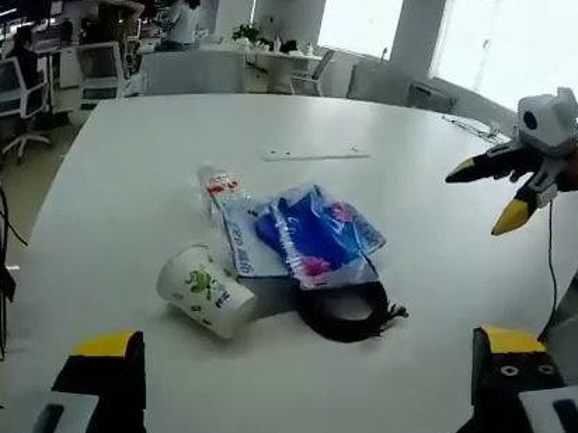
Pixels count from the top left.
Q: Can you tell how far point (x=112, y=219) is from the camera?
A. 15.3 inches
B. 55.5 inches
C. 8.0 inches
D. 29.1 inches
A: A. 15.3 inches
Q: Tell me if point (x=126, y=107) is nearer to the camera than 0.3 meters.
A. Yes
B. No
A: B. No
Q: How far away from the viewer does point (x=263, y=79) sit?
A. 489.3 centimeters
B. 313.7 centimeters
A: A. 489.3 centimeters
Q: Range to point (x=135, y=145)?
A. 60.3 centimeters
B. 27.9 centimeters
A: A. 60.3 centimeters
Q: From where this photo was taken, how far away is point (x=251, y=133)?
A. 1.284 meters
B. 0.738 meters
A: B. 0.738 meters
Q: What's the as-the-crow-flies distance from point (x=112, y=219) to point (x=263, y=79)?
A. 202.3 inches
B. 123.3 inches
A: A. 202.3 inches
